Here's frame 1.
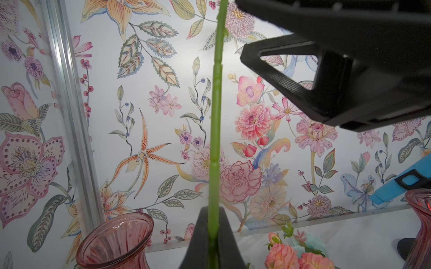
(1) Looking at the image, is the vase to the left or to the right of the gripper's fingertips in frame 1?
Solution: left
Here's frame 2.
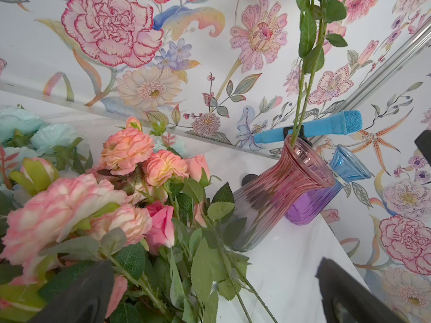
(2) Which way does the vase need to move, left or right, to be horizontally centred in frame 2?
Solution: left
